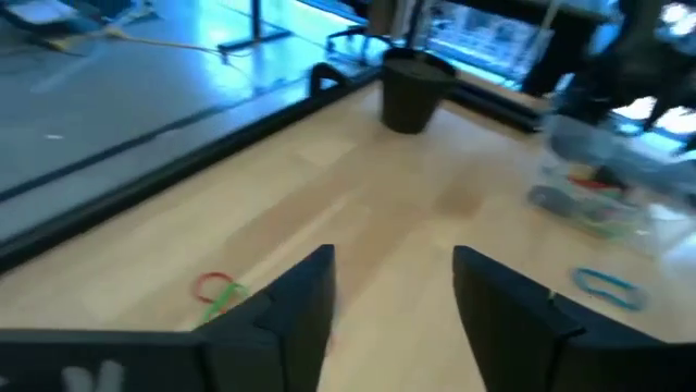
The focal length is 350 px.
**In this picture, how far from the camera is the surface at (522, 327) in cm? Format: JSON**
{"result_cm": 6.7}

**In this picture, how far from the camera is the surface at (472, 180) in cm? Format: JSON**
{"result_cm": 50.5}

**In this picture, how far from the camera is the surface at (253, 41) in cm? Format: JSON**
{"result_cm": 297.9}

